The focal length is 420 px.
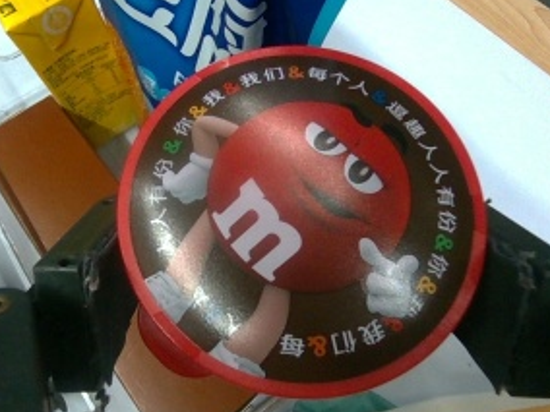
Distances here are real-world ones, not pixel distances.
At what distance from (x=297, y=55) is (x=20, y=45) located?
0.15m

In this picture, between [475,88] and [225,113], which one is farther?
[475,88]

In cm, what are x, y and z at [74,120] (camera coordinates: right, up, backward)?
(-11.5, 4.9, -23.3)

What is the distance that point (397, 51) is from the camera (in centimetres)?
31.4

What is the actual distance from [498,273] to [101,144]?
0.809 ft

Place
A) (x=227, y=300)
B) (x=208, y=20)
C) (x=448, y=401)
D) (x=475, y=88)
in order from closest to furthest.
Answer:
(x=227, y=300), (x=208, y=20), (x=448, y=401), (x=475, y=88)

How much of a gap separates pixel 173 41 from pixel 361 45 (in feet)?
0.68

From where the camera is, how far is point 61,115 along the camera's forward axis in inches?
8.38

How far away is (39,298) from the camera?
68mm

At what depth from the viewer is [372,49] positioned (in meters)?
0.31

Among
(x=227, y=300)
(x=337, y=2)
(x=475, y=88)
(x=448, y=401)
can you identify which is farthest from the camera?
(x=475, y=88)

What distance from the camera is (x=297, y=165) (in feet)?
0.26

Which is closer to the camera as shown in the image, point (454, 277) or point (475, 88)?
point (454, 277)

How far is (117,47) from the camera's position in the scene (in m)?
0.18

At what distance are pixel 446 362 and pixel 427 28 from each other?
0.24m

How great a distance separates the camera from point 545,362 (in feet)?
0.25

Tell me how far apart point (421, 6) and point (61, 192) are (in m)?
0.29

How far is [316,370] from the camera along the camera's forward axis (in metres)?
0.07

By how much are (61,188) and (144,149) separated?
144 millimetres

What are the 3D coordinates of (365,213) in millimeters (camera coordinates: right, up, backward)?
(16, -1, -79)

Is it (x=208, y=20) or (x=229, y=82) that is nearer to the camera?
(x=229, y=82)

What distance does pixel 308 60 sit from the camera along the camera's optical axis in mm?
85

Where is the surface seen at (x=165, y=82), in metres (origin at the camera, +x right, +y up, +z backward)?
(-0.042, 0.047, -0.156)
